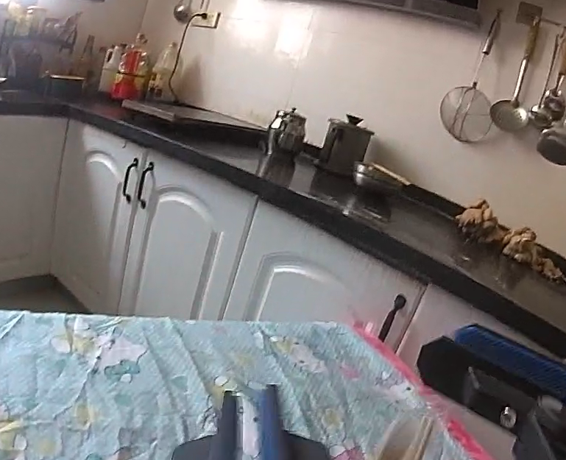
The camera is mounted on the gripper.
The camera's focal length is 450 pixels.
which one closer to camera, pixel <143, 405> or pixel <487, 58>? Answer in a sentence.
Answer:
The nearer one is pixel <143, 405>.
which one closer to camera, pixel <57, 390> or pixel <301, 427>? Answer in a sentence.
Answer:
The nearer one is pixel <57, 390>.
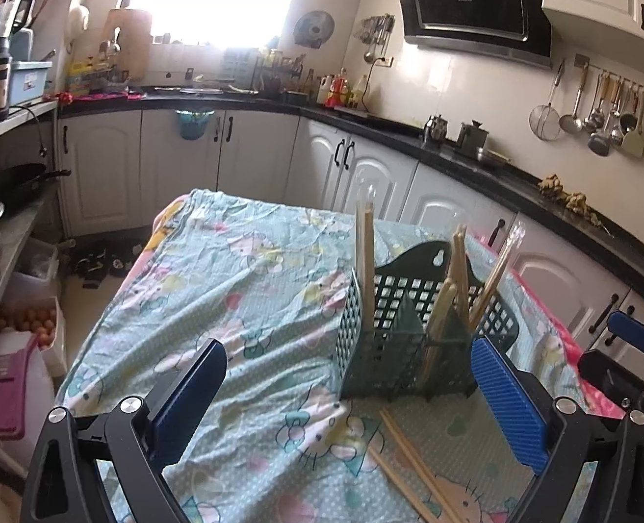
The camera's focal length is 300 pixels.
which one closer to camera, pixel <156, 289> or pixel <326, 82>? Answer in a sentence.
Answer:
The nearer one is pixel <156, 289>.
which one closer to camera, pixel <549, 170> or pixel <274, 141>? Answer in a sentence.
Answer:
The nearer one is pixel <549, 170>.
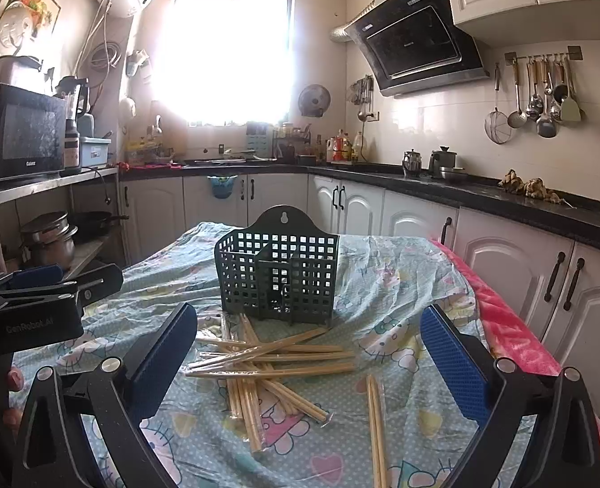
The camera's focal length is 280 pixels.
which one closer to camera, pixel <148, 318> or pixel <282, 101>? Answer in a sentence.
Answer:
The nearer one is pixel <148, 318>.
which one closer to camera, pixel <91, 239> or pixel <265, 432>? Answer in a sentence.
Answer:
The nearer one is pixel <265, 432>.
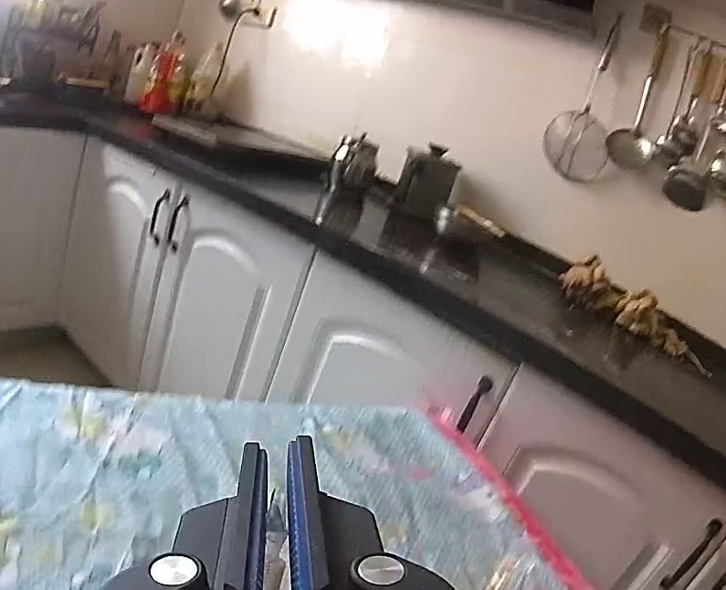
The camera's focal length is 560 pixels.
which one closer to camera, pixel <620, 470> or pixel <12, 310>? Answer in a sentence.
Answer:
The nearer one is pixel <620, 470>.
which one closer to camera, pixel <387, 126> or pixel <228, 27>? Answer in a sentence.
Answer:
The nearer one is pixel <387, 126>.
